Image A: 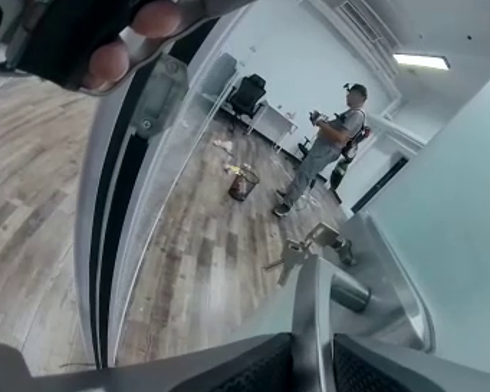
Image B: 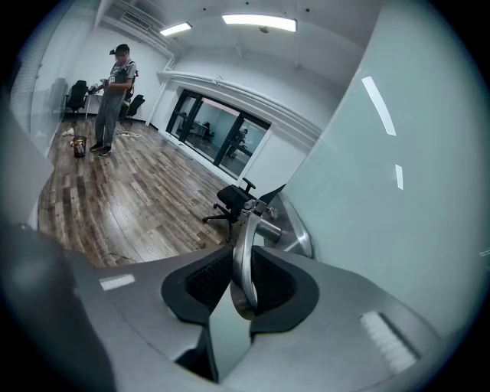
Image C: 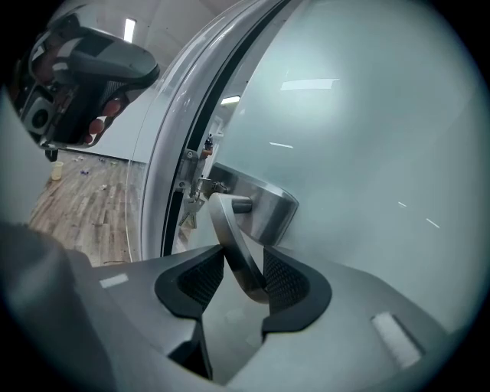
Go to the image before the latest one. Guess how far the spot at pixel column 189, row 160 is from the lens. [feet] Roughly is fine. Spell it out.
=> Nine feet.
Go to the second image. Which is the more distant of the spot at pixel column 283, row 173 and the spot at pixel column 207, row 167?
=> The spot at pixel column 207, row 167.
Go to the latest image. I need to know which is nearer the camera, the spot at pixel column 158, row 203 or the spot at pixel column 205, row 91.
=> The spot at pixel column 205, row 91.
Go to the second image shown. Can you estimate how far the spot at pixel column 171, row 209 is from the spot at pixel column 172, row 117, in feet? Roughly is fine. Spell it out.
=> Twelve feet.
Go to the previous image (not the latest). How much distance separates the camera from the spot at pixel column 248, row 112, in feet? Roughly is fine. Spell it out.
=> Eight feet.
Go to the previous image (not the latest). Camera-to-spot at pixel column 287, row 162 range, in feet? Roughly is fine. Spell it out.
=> Seven feet.
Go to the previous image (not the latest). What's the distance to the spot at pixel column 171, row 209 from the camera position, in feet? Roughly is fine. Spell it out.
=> Four feet.
